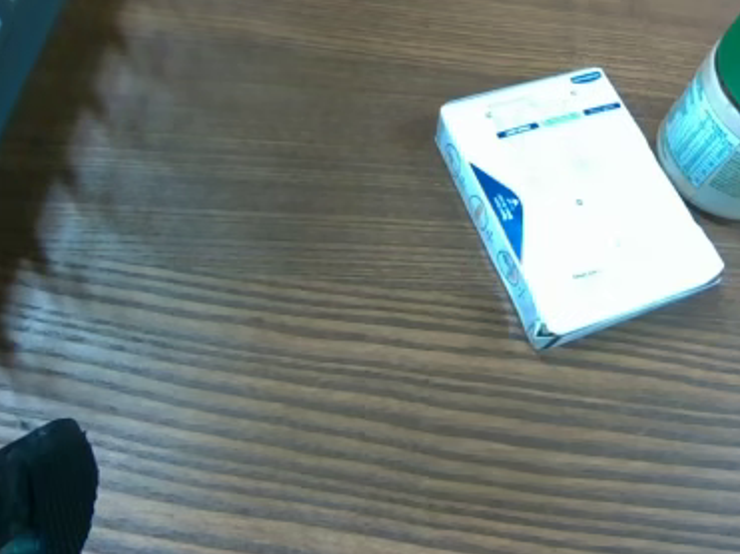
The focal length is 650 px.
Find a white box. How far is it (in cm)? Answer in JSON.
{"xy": [599, 246], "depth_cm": 24.9}
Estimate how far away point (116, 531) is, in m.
0.21
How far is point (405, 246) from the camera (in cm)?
26.8
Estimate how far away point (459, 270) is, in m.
0.27
